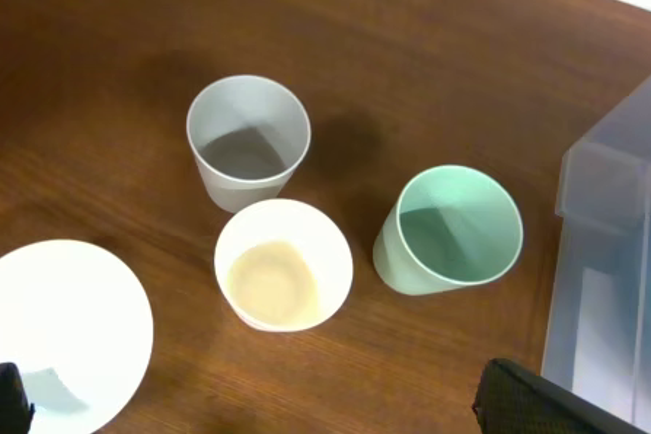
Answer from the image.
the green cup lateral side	Right.
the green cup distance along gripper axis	0.237 meters.
